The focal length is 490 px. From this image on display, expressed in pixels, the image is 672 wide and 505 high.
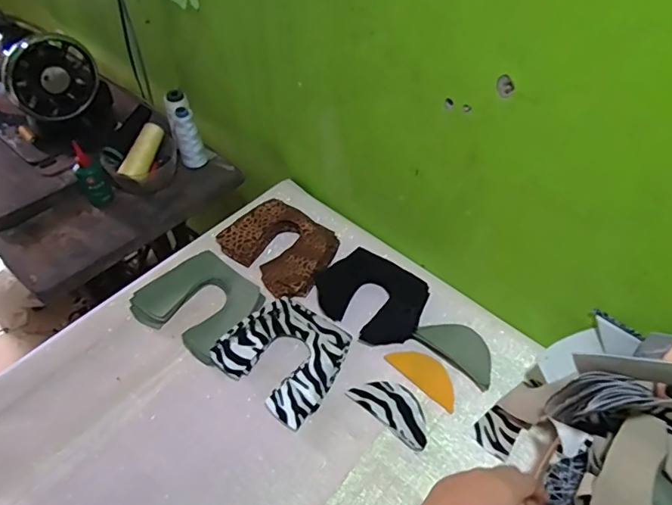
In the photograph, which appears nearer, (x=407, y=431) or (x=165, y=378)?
(x=407, y=431)

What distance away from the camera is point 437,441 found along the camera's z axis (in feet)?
1.96

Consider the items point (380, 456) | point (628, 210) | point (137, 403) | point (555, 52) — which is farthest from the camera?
point (137, 403)

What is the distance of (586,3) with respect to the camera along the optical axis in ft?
1.36

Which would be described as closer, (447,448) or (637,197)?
(637,197)

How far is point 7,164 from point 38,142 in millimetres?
67

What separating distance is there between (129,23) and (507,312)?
33.69 inches

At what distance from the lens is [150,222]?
851 millimetres

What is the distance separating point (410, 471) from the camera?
0.58 metres

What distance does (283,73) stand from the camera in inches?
30.19

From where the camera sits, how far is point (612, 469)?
0.43 meters

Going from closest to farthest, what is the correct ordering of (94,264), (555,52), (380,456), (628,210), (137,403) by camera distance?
1. (555,52)
2. (628,210)
3. (380,456)
4. (137,403)
5. (94,264)

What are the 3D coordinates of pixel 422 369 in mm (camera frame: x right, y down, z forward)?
(120, 159, 668)

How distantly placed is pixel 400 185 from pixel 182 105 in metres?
0.43

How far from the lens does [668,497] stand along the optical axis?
41.8 centimetres

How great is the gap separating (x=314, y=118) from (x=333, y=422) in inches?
17.29

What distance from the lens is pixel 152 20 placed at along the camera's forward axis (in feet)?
3.05

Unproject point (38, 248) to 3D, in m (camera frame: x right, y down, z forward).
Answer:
(-0.465, -0.006, 0.807)

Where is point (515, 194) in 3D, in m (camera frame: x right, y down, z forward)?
(0.218, -0.069, 0.585)

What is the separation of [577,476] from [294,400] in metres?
0.33

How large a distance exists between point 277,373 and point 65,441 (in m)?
0.26

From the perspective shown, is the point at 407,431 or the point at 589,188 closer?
the point at 589,188

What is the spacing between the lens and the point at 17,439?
0.62 meters
